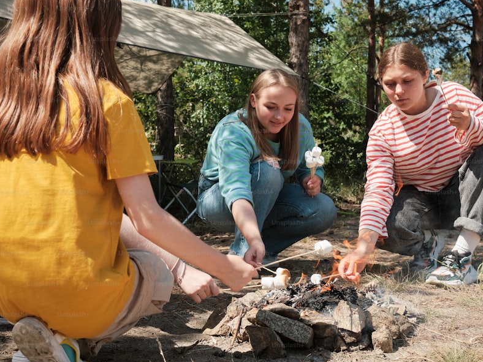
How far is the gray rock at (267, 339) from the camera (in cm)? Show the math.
Opposite edges: (246, 327), (285, 355)
Physical span ~ 18.5 cm
Span in pixels = sqrt((285 - 246)**2 + (355 - 327)**2) = 48 px
Focal length ~ 520 px
Depth = focal length * physical span / span in pixels = 520 * 18.5 / 48 = 200.4 cm
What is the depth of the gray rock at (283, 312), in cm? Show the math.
Opposite edges: (265, 306), (299, 318)
Physical span ~ 14.6 cm
Span in pixels = sqrt((299 - 265)**2 + (318 - 306)**2) = 36 px
Depth = focal length * physical span / span in pixels = 520 * 14.6 / 36 = 210.9 cm
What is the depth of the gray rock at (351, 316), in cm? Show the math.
Opposite edges: (348, 301), (348, 331)
Physical span ~ 11.5 cm
Span in pixels = 331 - 301 = 30 px
Depth = focal length * physical span / span in pixels = 520 * 11.5 / 30 = 199.3 cm
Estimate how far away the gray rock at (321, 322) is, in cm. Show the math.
Opposite edges: (306, 309), (328, 337)
Physical span ~ 14.1 cm
Span in pixels = sqrt((328 - 306)**2 + (337 - 309)**2) = 36 px
Depth = focal length * physical span / span in pixels = 520 * 14.1 / 36 = 203.7 cm
